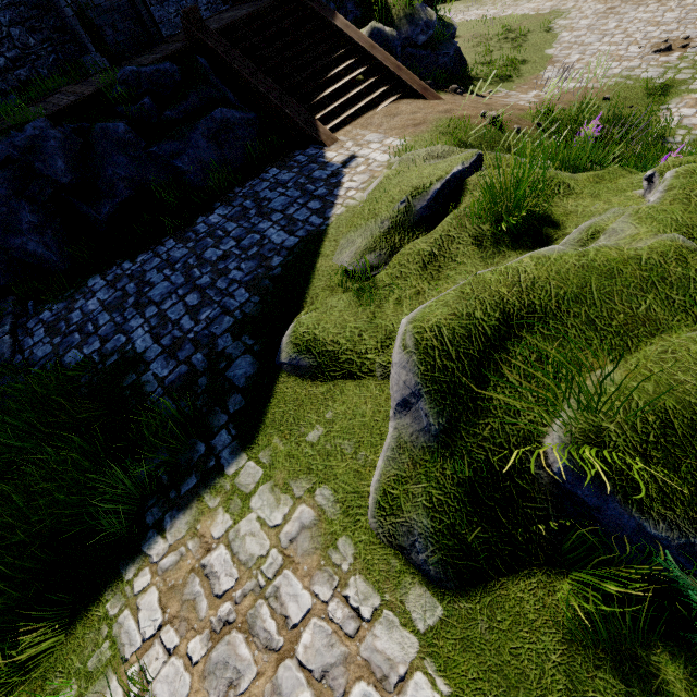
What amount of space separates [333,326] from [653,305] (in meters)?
2.92

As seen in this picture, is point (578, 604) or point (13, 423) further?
point (13, 423)

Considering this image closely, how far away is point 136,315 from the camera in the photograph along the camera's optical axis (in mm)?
5750

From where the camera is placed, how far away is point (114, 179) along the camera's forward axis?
283 inches

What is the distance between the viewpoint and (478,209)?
165 inches

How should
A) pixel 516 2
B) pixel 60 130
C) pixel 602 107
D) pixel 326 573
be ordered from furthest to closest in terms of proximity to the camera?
pixel 516 2 > pixel 602 107 > pixel 60 130 > pixel 326 573

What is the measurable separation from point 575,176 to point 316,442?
16.2 ft

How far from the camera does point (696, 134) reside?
786 centimetres

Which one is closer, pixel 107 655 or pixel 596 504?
pixel 596 504

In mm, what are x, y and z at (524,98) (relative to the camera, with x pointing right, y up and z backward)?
(5406, 7682, -10711)

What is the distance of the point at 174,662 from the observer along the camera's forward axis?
105 inches

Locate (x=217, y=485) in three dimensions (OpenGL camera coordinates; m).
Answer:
(-1.32, -1.38, -3.51)

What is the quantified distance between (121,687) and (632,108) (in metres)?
14.5

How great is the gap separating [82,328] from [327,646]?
6112mm

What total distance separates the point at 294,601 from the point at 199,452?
1868 millimetres

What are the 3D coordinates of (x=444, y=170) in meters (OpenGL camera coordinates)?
(1.37, 2.52, -4.94)

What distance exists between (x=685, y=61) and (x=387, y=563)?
50.5ft

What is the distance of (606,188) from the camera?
4336 millimetres

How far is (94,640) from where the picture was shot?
2.95 metres

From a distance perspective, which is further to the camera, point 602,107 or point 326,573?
point 602,107

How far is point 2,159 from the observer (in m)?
6.23

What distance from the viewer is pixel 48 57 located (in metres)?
10.5

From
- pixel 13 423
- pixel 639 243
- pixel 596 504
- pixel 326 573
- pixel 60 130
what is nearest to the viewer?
pixel 596 504
